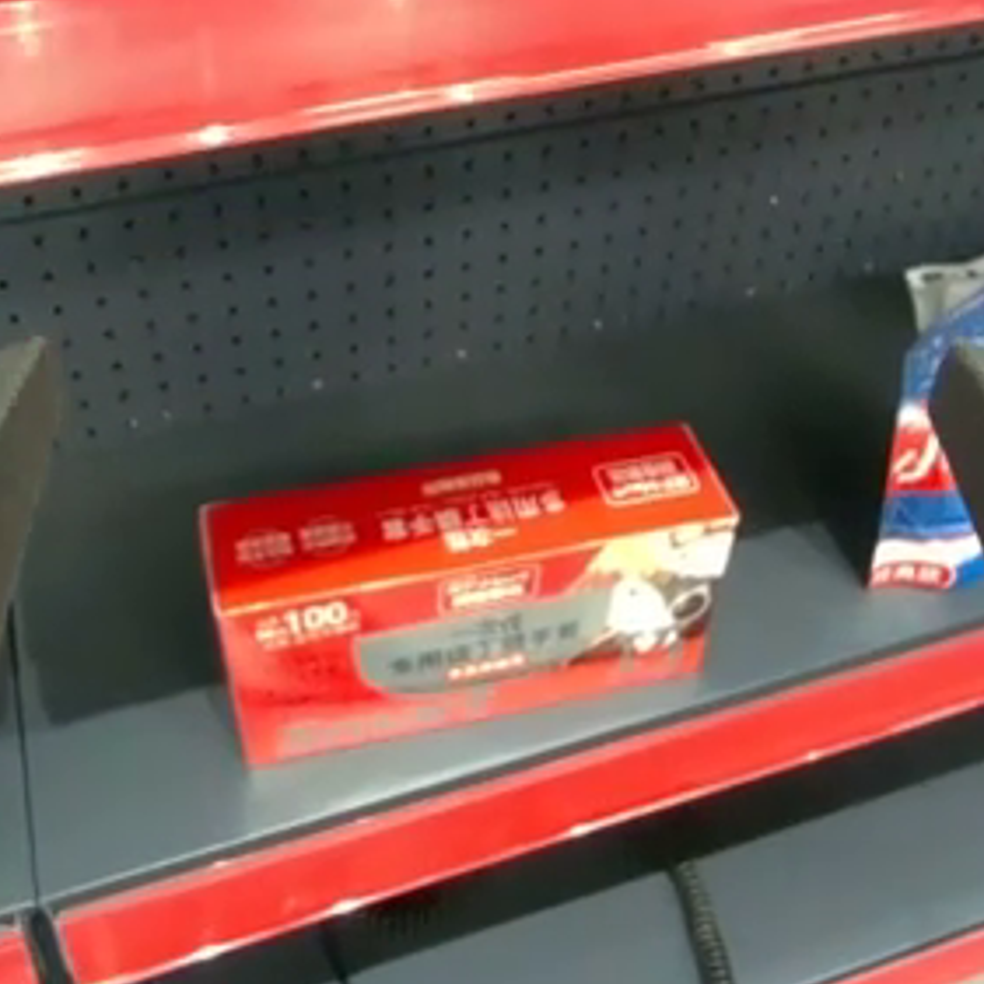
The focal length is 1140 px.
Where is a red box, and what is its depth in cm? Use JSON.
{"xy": [481, 586], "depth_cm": 51.0}
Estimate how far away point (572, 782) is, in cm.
57.6
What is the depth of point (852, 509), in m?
0.68
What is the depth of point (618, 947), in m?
0.88
